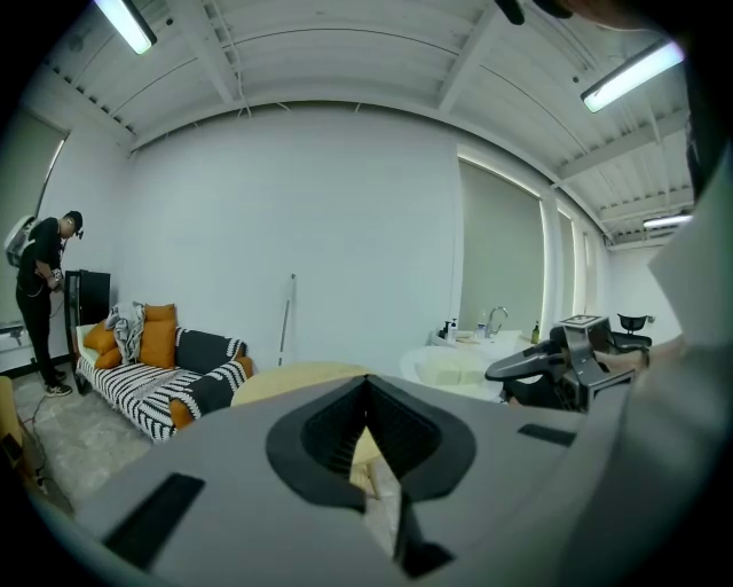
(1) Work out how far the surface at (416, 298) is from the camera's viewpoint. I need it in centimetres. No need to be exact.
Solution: 121 centimetres.
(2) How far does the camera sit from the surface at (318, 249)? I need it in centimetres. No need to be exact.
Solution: 112 centimetres.
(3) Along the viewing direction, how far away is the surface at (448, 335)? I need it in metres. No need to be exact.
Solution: 1.11 metres.
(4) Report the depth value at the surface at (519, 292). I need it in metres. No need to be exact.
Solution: 1.39 metres.
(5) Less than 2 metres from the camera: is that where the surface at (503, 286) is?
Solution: Yes.
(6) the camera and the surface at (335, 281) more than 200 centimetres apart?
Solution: No.
